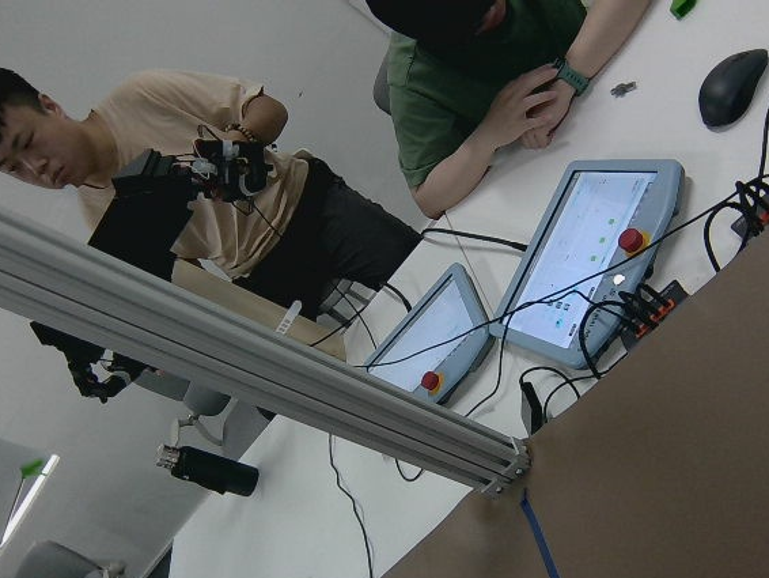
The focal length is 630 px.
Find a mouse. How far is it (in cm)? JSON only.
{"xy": [728, 87], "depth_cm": 78.3}
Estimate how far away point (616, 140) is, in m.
0.954
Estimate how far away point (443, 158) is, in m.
1.215
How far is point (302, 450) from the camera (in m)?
1.352
